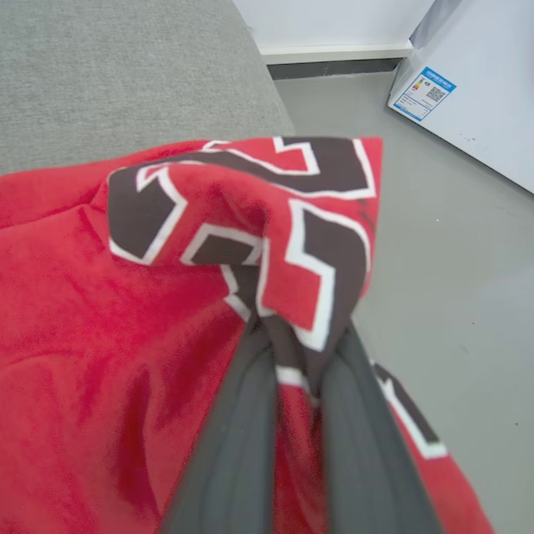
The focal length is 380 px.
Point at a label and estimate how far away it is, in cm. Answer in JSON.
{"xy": [431, 86], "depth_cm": 66.9}
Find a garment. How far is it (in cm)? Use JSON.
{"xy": [31, 302], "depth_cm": 14.2}
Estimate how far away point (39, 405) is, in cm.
13.1
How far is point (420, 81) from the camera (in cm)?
66.9
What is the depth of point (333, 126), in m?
0.712
